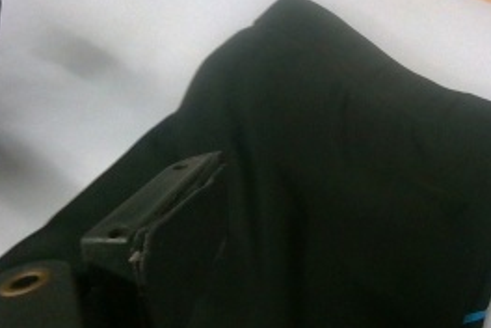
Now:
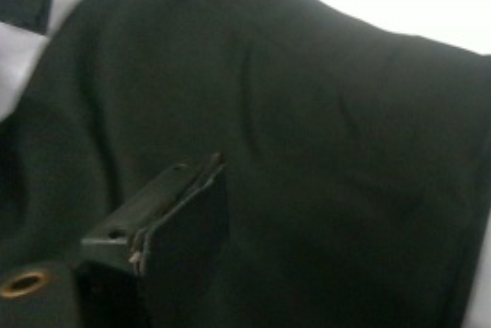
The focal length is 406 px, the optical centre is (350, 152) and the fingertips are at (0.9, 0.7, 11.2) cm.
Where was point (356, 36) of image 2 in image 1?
[424, 89]
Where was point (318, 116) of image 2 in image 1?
[396, 142]
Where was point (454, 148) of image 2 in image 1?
out of view
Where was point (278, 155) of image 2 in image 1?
[364, 173]
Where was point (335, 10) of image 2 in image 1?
[410, 70]
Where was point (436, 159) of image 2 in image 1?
[478, 182]
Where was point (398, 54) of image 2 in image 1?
[454, 105]
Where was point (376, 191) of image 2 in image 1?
[435, 202]
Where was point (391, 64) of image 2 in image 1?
[448, 111]
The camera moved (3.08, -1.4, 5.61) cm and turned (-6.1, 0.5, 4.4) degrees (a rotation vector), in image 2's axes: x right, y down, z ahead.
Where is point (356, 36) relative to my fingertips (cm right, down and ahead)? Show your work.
In image 1: (424, 89)
Lens distortion: small
With the camera's turn undone = (424, 89) rotated by (6.1, -0.5, -4.4) degrees = (415, 38)
Disparity in x = 415 - 356 = 59 px
Pixels from centre = 415 - 350 = 65 px
Depth = (focal length · move right - pixels from centre · move ahead) / disparity = (406 · 3.08 - 65 · 5.61) / 59 = (1250.48 - 364.65) / 59 = 885.83 / 59 = 15.0 cm
Right of the camera = (x - centre x) · depth / focal length = (356 - 350) · 15.0 / 406 = 0.2 cm
Down from the camera = (y - centre y) · depth / focal length = (36 - 152) · 15.0 / 406 = -4.3 cm
Offset = (right, down, depth) - fingertips = (0.2, -4.3, 15.0) - (0.9, 0.7, 11.2) = (-0.7, -5.0, 3.8) cm
If I closed now, would that point be between the fingertips? no
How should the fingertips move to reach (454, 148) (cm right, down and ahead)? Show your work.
In image 1: out of view, so can't triangulate
Estimated depth ≈ 10.9 cm
Right of the camera = (x - centre x) · depth / focal length = (454 - 350) · 10.9 / 406 = 2.8 cm
Down from the camera = (y - centre y) · depth / focal length = (148 - 152) · 10.9 / 406 = -0.1 cm
Offset = (right, down, depth) - fingertips = (2.8, -0.1, 10.9) - (0.9, 0.7, 11.2) = (1.9, -0.8, -0.3) cm
If I closed now, would that point be between the fingertips? yes
